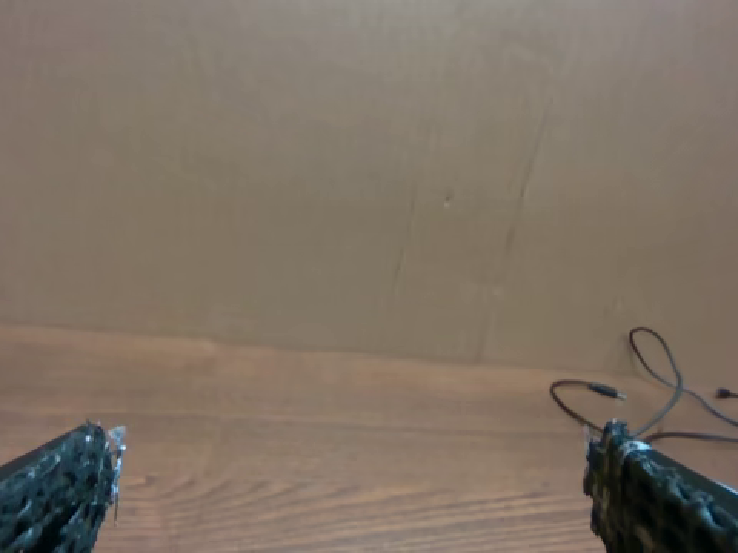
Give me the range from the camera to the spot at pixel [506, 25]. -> 59 centimeters
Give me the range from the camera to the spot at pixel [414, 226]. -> 65 centimeters
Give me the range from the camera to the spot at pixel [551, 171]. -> 65 centimeters
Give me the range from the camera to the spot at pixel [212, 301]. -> 64 centimeters
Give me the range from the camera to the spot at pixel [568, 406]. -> 66 centimeters
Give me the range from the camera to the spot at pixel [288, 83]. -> 57 centimeters
